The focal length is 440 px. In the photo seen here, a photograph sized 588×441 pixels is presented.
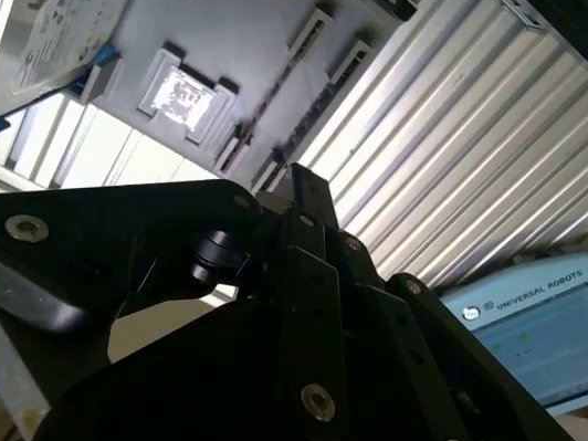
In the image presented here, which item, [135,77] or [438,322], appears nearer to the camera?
[438,322]

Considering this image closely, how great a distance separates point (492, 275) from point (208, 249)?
1.227 feet

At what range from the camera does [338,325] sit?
3.23 inches

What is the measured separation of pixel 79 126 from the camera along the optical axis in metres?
0.354

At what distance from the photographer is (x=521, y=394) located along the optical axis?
8.9 centimetres

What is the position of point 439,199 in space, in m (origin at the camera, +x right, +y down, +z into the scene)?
(0.132, -0.019, 0.398)

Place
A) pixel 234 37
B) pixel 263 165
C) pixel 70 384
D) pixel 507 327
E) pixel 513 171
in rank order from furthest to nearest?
pixel 507 327 > pixel 513 171 > pixel 263 165 > pixel 234 37 > pixel 70 384

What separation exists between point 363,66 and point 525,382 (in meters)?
0.390

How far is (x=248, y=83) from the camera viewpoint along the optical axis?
33.1 cm

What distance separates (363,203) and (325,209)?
0.882 feet

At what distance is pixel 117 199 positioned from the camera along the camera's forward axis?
0.297 ft

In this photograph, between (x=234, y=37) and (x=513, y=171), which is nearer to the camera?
(x=234, y=37)

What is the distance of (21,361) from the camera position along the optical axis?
0.063 meters

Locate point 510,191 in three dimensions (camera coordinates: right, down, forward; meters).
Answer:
(0.195, -0.026, 0.395)

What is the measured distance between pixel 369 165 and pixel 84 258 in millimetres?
327

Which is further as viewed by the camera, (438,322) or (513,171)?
(513,171)

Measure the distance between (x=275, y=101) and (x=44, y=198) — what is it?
274 millimetres

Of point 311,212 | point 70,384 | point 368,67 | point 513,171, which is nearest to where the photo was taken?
point 70,384

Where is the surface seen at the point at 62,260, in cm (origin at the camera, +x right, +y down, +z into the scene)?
(-3.8, 0.6, 7.0)

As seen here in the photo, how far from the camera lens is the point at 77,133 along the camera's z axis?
357 mm

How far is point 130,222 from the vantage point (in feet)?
0.287

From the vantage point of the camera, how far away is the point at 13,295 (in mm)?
65

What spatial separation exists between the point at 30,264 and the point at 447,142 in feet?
1.165
